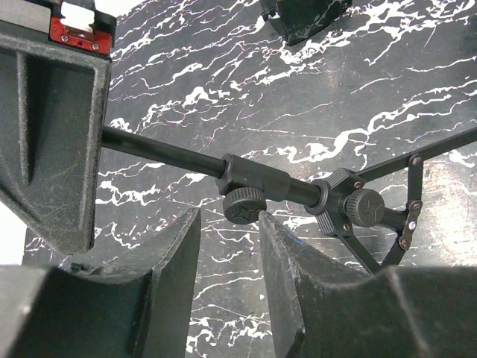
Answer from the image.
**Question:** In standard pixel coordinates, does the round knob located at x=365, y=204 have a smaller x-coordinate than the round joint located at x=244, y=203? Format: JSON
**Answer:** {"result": "no"}

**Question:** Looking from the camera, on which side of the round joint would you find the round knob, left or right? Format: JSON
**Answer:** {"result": "right"}

